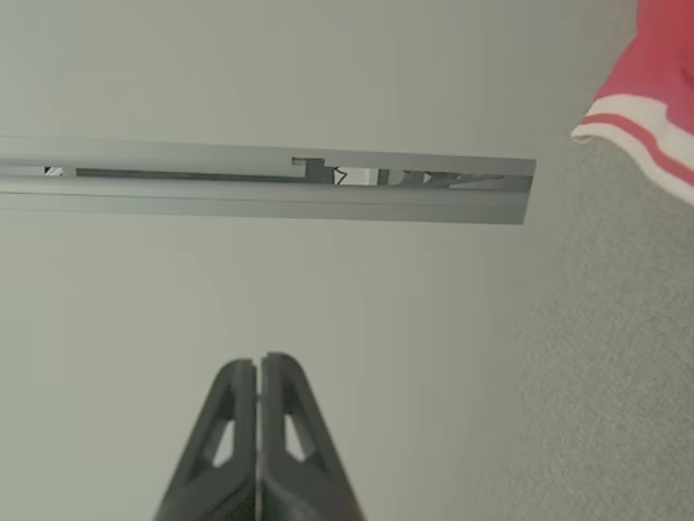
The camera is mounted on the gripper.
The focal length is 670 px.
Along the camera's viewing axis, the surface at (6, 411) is thirty inches out.
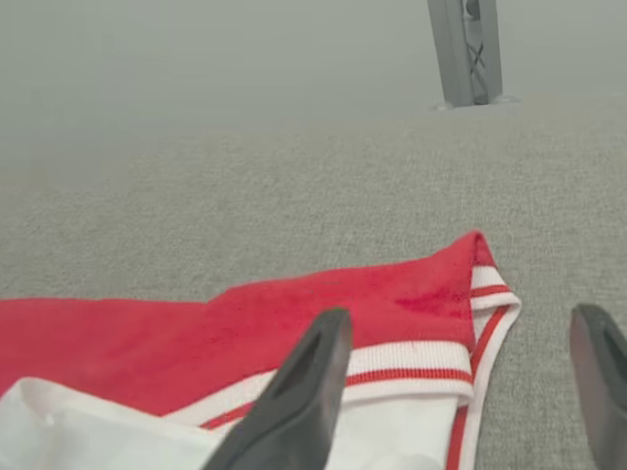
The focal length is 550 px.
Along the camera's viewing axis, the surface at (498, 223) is nine inches out.
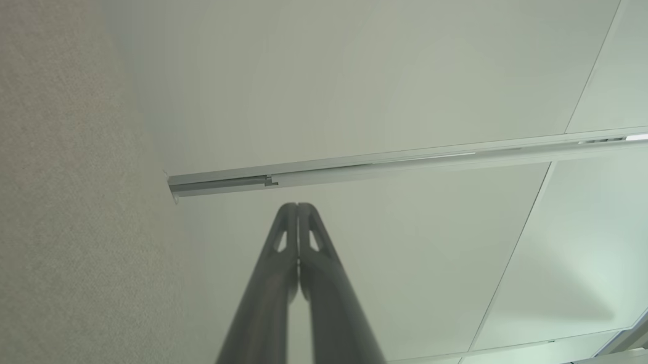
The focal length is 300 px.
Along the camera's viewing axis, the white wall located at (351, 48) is twenty-four inches out.
